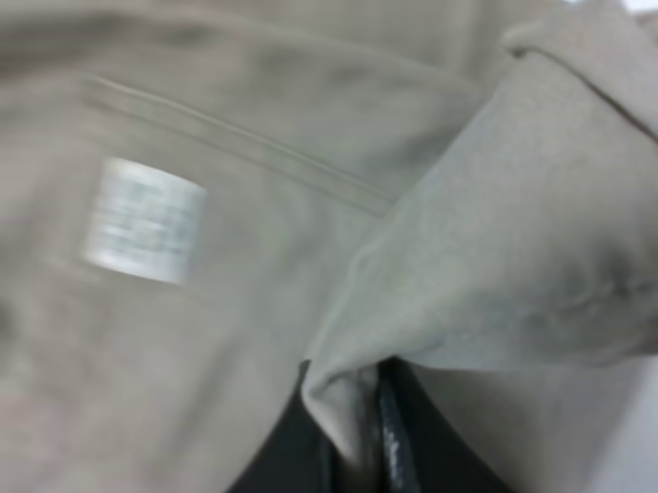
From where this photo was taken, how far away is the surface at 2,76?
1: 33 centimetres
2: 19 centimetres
2

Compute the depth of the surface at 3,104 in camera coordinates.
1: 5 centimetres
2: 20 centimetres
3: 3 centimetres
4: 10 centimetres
2

